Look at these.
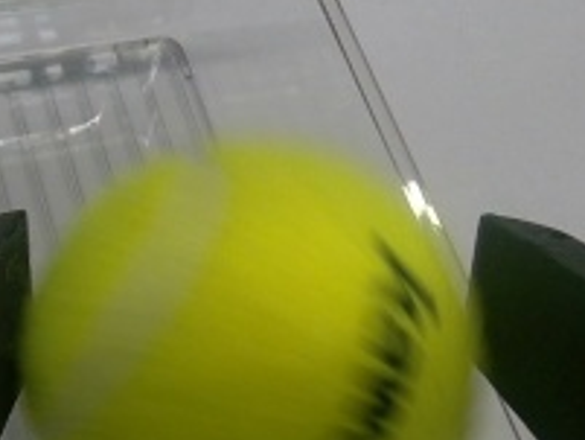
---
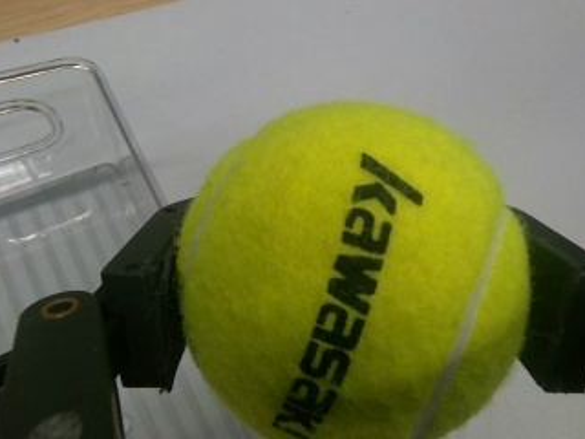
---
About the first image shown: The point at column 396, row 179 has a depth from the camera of 22.3 centimetres.
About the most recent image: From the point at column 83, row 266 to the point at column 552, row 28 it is 43.7 centimetres.
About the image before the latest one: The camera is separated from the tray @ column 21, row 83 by 19.0 centimetres.
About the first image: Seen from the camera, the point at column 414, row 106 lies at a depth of 23.7 centimetres.
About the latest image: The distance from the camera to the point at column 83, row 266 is 20.2 centimetres.
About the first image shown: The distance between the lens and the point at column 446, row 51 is 25.3 centimetres.
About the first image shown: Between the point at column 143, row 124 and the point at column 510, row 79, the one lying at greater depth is the point at column 510, row 79.
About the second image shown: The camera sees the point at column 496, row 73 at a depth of 32.6 centimetres.
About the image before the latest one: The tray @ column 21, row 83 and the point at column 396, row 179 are 12.7 centimetres apart.
